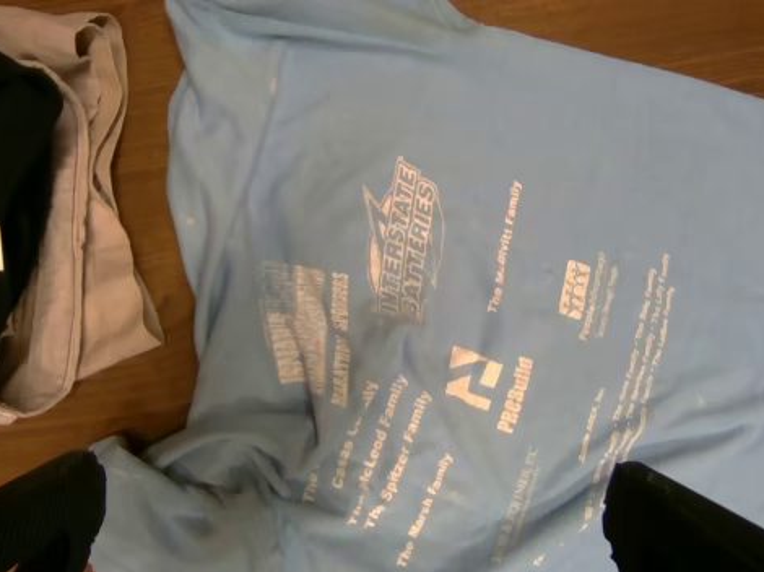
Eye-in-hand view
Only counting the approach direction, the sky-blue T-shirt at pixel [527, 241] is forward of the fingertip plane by 29.7 centimetres.
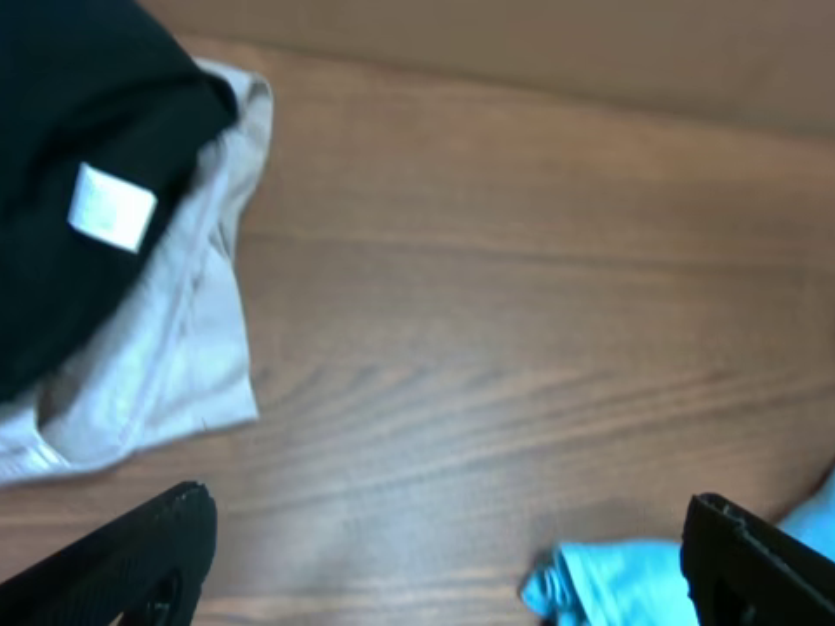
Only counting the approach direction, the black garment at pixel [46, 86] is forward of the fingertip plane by 20.2 centimetres.
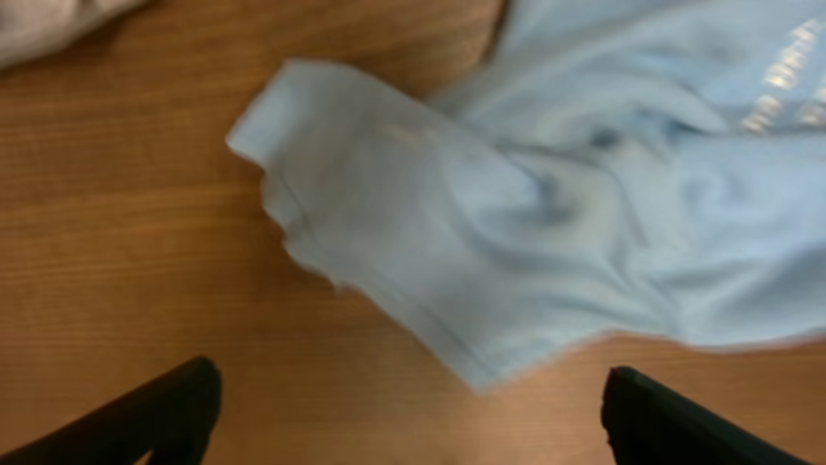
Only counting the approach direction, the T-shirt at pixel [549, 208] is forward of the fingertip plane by 10.4 centimetres.
